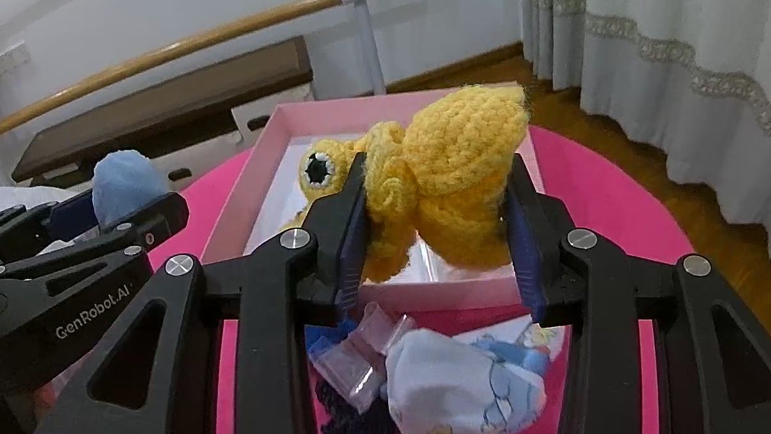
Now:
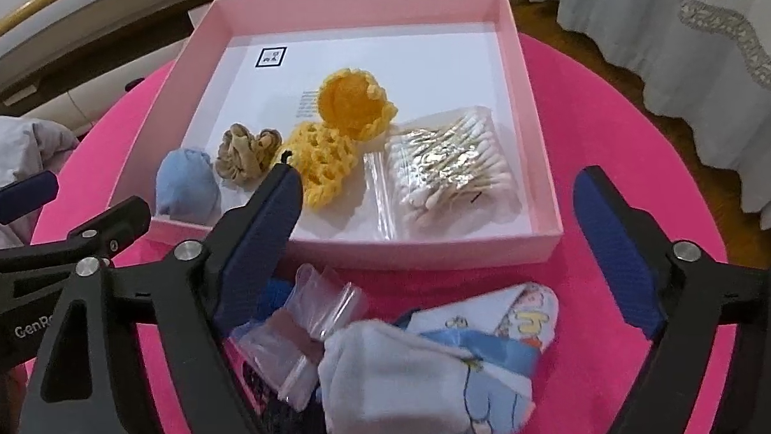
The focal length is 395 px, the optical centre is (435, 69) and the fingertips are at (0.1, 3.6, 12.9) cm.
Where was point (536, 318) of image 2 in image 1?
[545, 333]
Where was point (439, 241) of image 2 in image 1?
[470, 280]
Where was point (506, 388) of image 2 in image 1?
[522, 380]
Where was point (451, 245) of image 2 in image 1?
[479, 282]
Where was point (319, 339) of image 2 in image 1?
[383, 353]
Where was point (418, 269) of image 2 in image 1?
[456, 308]
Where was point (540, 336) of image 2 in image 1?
[549, 346]
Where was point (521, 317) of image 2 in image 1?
[534, 332]
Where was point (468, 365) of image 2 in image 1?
[493, 359]
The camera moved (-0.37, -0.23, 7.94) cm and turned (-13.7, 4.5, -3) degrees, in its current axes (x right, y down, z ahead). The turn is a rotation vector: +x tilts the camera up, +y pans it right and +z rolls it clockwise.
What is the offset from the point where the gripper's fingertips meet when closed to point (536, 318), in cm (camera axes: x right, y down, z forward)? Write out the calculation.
Same point in image 1: (545, 333)
Lens distortion: too large to triangulate
Depth by eye ≈ 14.9 cm
Right of the camera ≈ 4.6 cm
Down from the camera ≈ 11.3 cm
Offset = (right, down, depth) − fingertips = (4.6, 11.3, 14.9) − (0.1, 3.6, 12.9) = (4.5, 7.7, 2.0) cm
Between the fingers? no
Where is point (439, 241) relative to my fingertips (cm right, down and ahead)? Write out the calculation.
Same point in image 1: (470, 280)
Lens distortion: too large to triangulate
Depth by eye ≈ 16.9 cm
Right of the camera ≈ 0.2 cm
Down from the camera ≈ 7.9 cm
Offset = (right, down, depth) − fingertips = (0.2, 7.9, 16.9) − (0.1, 3.6, 12.9) = (0.1, 4.3, 4.0) cm
Between the fingers? no
